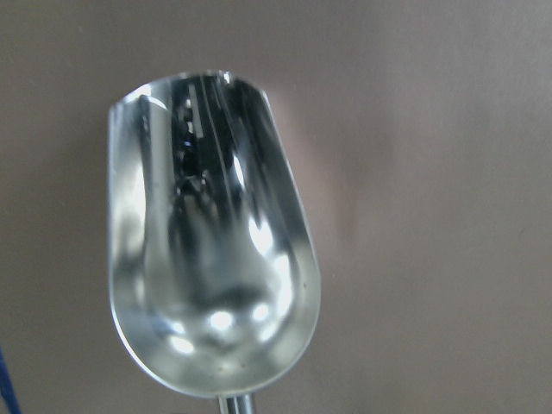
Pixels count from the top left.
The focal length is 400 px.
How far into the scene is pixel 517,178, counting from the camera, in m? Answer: Pixel 517,178 sits about 0.220 m away.
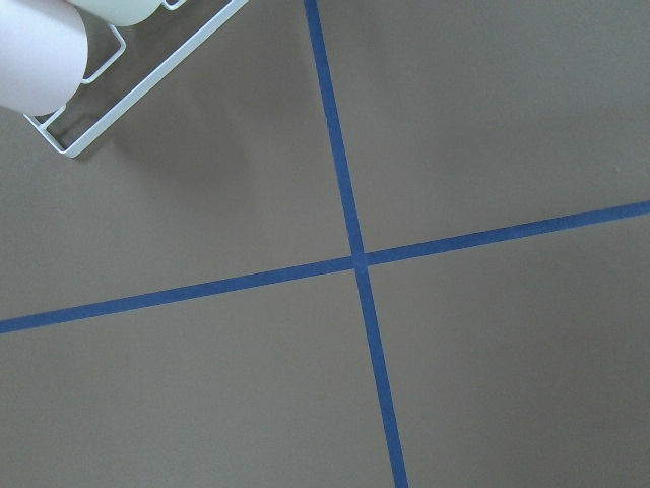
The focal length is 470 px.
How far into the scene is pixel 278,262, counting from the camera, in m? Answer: Pixel 278,262 sits about 0.360 m away.
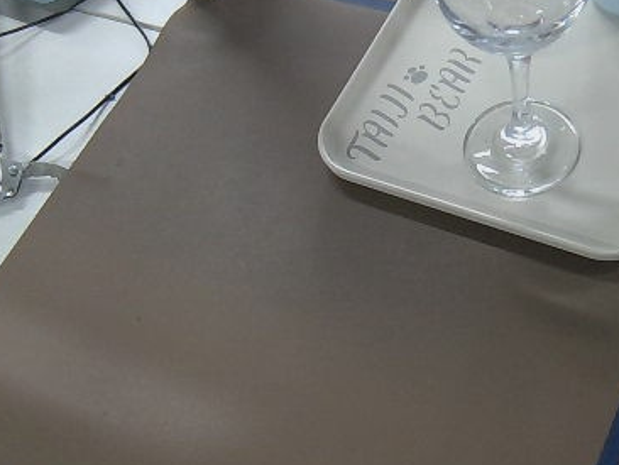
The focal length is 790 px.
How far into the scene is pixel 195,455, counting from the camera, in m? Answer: Pixel 195,455 sits about 0.433 m away.
